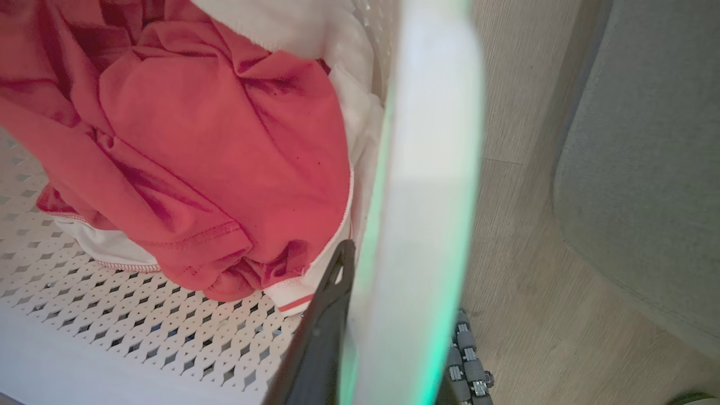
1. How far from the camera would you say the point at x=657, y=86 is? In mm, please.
181 millimeters
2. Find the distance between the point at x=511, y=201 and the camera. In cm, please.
39.8 centimeters
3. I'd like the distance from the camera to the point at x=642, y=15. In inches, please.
8.1 inches
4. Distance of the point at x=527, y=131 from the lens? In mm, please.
375 millimeters
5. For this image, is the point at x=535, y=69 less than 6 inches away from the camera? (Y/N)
N
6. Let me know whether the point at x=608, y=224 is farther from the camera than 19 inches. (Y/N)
N
